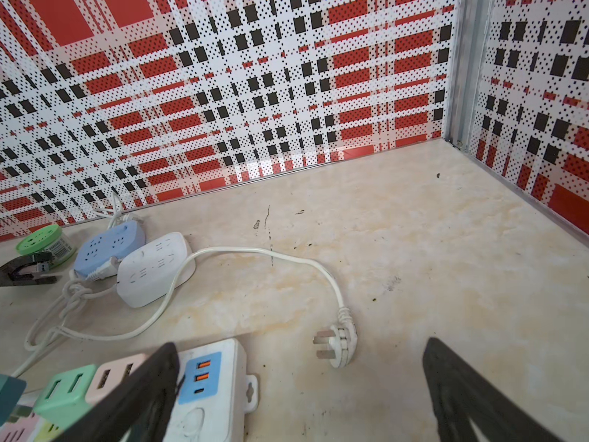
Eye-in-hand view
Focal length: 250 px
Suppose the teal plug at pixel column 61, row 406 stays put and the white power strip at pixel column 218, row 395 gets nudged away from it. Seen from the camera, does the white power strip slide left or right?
right

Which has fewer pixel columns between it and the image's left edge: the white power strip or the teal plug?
the teal plug

